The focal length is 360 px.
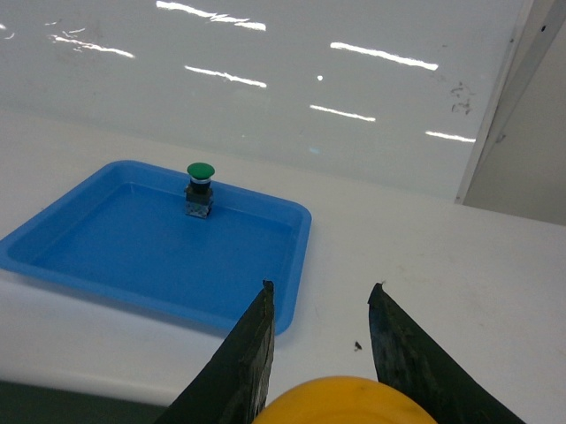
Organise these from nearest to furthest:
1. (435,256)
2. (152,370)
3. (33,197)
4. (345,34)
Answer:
(152,370), (33,197), (435,256), (345,34)

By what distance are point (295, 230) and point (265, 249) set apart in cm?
6.1

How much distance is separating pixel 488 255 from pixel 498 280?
0.208 feet

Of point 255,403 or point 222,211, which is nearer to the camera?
point 255,403

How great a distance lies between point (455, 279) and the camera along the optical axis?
539 millimetres

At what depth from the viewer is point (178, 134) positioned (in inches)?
28.68

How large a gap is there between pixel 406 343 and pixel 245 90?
0.691m

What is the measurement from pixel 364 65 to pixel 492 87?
25.4 cm

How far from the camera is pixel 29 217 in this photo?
466 millimetres

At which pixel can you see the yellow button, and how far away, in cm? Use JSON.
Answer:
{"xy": [340, 402], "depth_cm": 6.5}

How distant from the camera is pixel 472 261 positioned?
588mm

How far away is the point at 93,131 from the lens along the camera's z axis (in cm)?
69.6

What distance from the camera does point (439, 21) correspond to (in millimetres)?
653

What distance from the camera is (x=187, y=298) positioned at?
0.405 metres

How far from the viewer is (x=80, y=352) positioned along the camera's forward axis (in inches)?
13.27

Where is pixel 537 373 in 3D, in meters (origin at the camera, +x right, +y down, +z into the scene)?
(0.298, 0.179, 0.427)

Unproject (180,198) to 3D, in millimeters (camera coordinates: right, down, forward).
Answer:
(-168, -40, 562)

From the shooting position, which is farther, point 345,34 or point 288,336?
point 345,34
